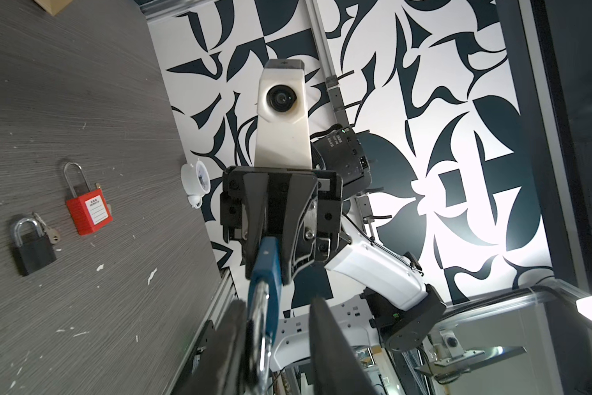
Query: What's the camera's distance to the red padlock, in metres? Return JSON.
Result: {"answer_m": 0.329}
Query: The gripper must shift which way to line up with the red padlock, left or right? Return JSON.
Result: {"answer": "left"}
